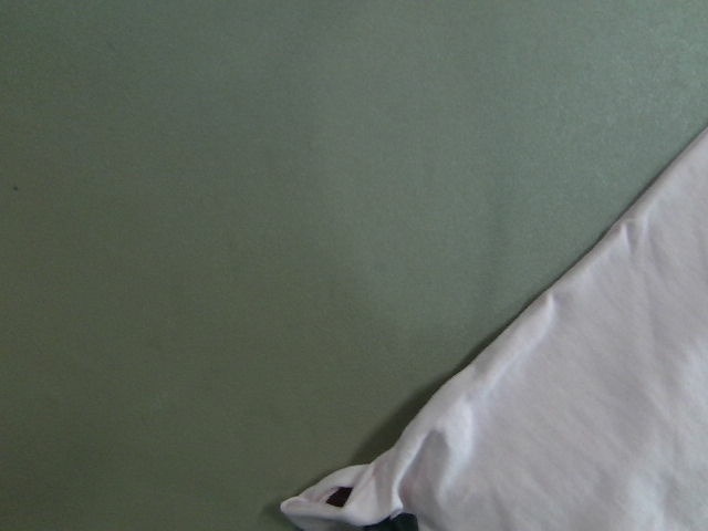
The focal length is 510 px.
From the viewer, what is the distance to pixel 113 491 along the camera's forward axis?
0.157m

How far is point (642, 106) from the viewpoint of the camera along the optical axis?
6.72 inches

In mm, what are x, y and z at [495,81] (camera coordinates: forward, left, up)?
(168, -46, 61)

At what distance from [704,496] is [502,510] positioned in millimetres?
70

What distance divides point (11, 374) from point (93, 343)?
0.026 metres

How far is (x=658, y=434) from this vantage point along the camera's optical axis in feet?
0.547

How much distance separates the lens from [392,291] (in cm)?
16.4

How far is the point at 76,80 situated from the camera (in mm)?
162

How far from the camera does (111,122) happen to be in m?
0.162

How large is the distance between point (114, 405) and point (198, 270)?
4.9 cm

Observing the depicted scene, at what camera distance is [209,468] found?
15.9cm

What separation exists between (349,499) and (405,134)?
113 millimetres

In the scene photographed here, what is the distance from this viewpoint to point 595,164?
16.9 centimetres

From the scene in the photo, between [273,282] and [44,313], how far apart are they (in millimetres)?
71

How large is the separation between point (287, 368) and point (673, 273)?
5.10 inches

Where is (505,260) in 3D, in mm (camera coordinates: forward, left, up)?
(166, -49, 3)

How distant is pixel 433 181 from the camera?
0.166m

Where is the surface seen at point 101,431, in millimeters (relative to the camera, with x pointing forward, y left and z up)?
(157, 78, -50)
